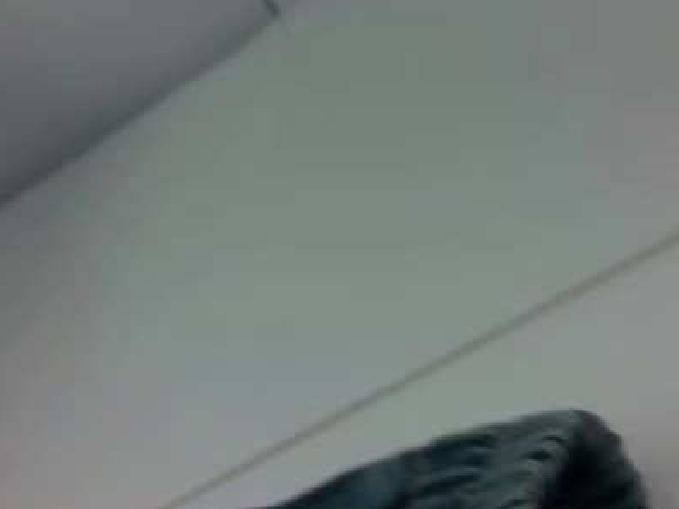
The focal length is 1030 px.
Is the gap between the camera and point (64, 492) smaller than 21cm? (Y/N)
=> N
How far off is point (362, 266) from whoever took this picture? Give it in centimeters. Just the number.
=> 48.5
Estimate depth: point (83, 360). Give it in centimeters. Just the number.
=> 58.7
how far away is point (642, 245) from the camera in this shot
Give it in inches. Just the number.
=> 15.1
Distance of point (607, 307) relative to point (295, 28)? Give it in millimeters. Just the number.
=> 527
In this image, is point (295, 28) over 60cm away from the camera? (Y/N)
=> Y
